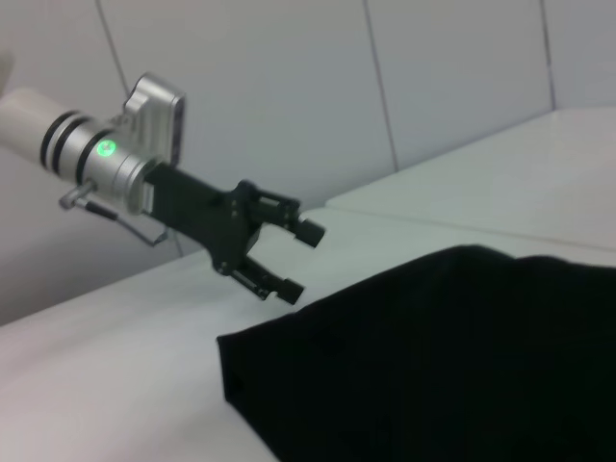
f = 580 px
Let me know the depth of the shirt near 443,366. I need it in cm.

37.8 centimeters

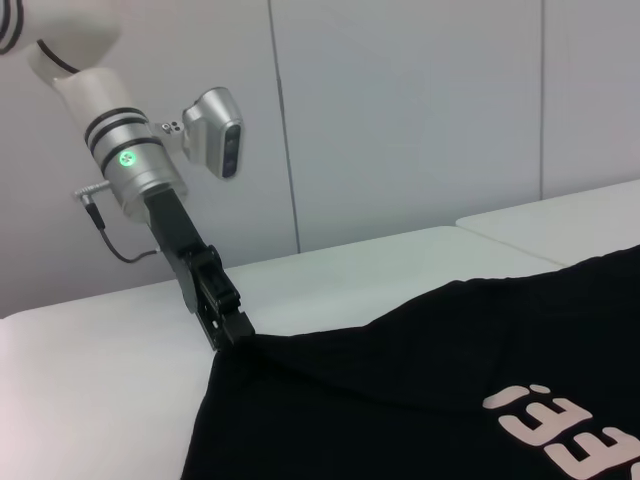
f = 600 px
Let me know the depth of the cloth near 420,391. I need it in cm.

44.0 centimeters

